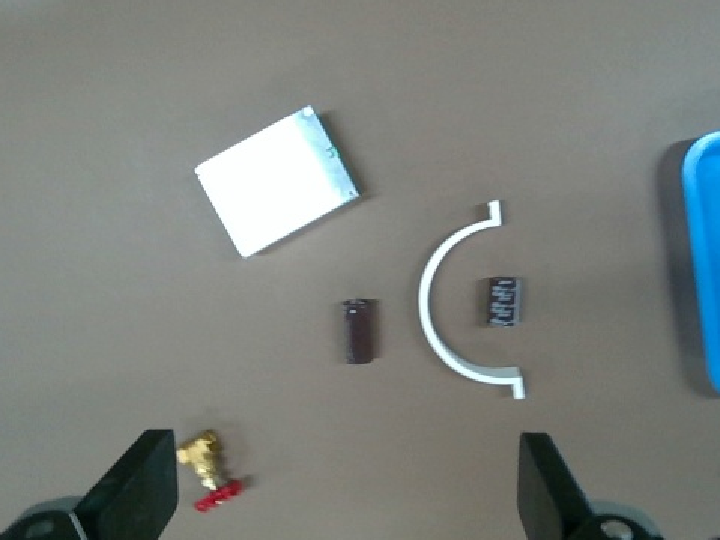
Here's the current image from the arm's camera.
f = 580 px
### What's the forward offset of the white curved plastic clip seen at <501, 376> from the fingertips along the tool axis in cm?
In the gripper's forward direction, the gap from the tips to the white curved plastic clip seen at <501, 376> measures 41.4 cm.

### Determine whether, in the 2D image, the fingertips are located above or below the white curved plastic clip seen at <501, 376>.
In the 2D image, the fingertips are below the white curved plastic clip seen at <501, 376>.

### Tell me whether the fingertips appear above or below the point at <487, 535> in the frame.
In the frame, the fingertips are above the point at <487, 535>.

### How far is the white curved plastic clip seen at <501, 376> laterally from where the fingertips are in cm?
To line the gripper up with the white curved plastic clip seen at <501, 376>, it needs to move 12.8 cm to the right.

